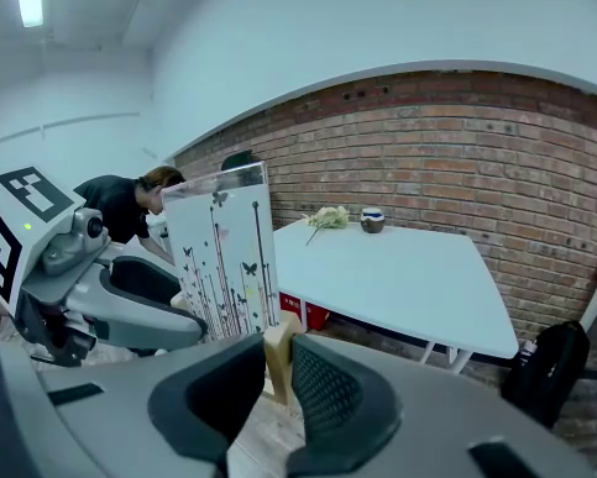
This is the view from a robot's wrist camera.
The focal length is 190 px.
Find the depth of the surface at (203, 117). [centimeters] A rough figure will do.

The depth is 128 cm.

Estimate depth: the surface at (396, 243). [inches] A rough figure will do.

25 in or so.

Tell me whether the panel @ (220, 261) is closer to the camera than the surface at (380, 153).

Yes.

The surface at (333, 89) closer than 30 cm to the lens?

No.

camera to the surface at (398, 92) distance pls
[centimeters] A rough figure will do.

Roughly 68 cm.

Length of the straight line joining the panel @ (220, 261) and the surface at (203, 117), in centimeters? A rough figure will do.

About 172 cm, straight-line.

